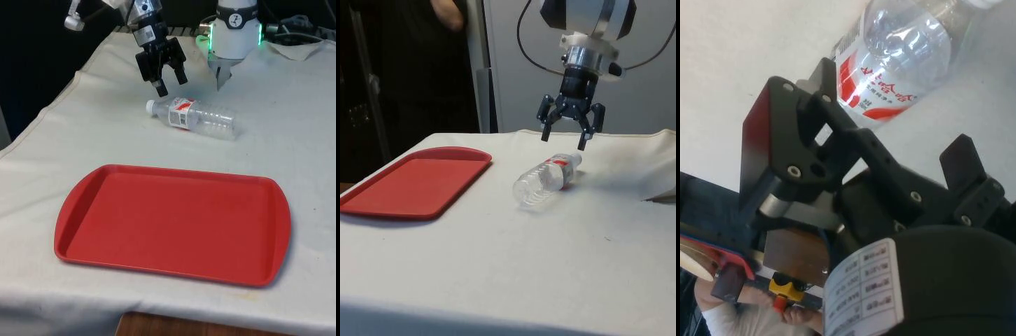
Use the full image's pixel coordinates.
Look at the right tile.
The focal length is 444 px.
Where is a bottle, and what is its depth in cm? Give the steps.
Position in the image: (905, 54)
Endpoints: (870, 2), (949, 65)
Size in the image = √((949 − 870)² + (65 − 2)²) = 101 px
Physical size ≈ 6.0 cm
Distance = focal length × physical size ÷ size in the image = 444 × 6.0 ÷ 101 = 26.4 cm
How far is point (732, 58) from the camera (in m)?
0.397
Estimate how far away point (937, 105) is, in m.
0.365
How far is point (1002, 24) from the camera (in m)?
0.280
